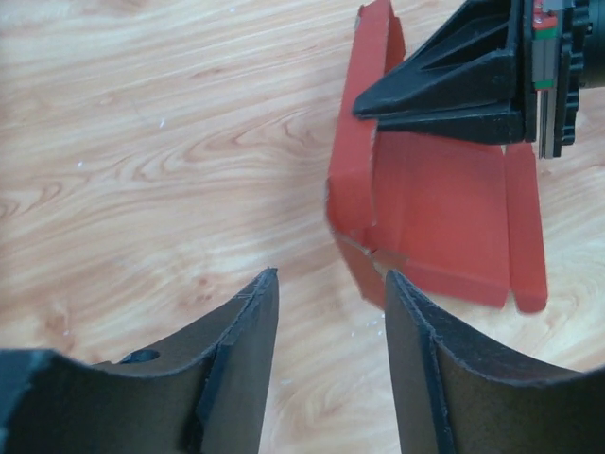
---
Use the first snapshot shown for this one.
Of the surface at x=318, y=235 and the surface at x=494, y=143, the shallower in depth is the surface at x=494, y=143.
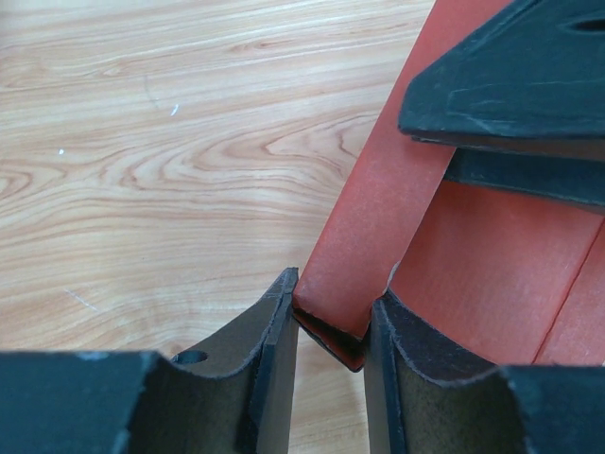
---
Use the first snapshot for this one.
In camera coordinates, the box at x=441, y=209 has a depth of 27.5 centimeters.
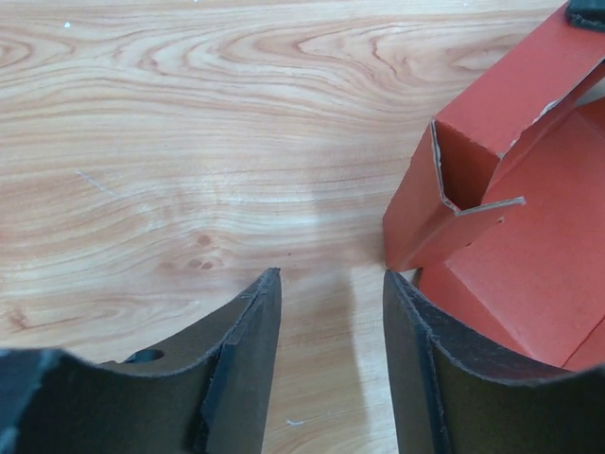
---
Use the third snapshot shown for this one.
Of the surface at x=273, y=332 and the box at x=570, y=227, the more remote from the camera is the box at x=570, y=227.
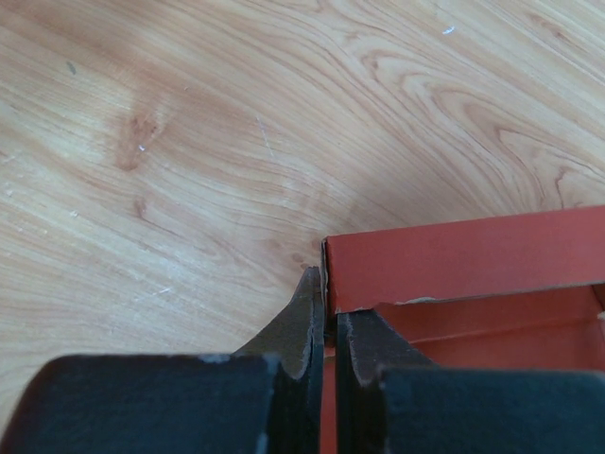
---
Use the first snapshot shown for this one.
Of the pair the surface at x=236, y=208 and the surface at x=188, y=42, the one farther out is the surface at x=188, y=42.
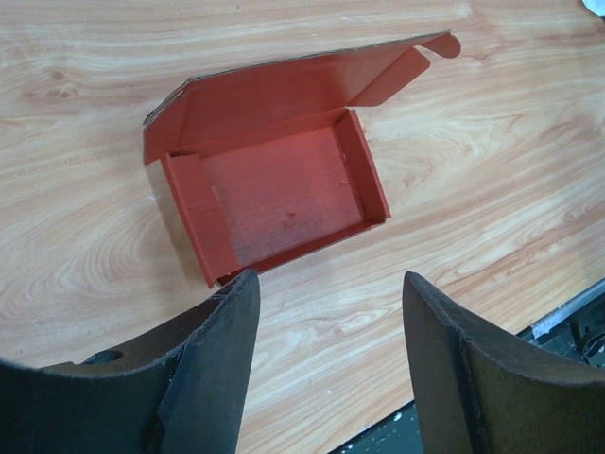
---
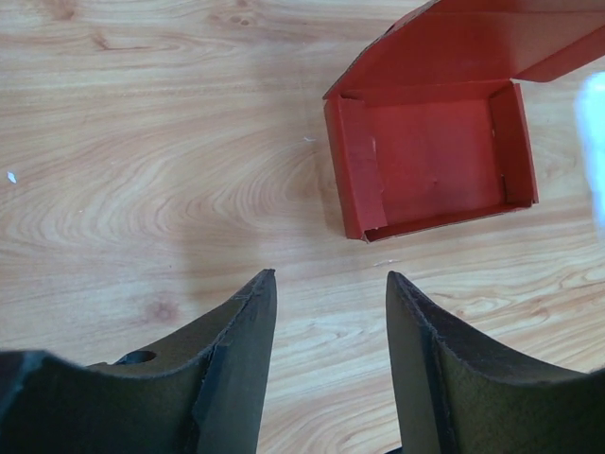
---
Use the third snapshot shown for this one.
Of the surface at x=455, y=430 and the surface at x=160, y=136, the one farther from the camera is the surface at x=160, y=136.
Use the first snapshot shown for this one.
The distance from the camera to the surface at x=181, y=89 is 33.1 centimeters.
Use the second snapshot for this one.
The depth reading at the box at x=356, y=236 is 11.7 centimeters.
